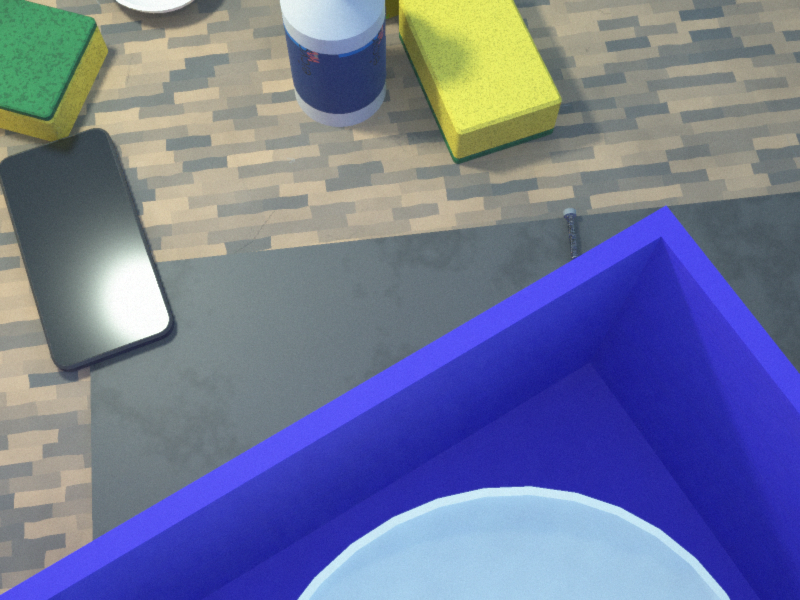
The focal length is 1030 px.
Question: I'm wondering how far the bolt at column 571, row 230 is from the phone at column 84, row 250. [centimeters]
Answer: 28.5

Question: How far away from the viewer does the phone at column 84, row 250 sit in centimeters?
Answer: 59.9

Question: Which sits in front relative to the camera, the spot at column 426, row 555 or the sponge at column 478, row 74?
Answer: spot at column 426, row 555

Question: Of the spot at column 498, row 566 and the bolt at column 571, row 230, which is a longer way from the camera?
Answer: bolt at column 571, row 230

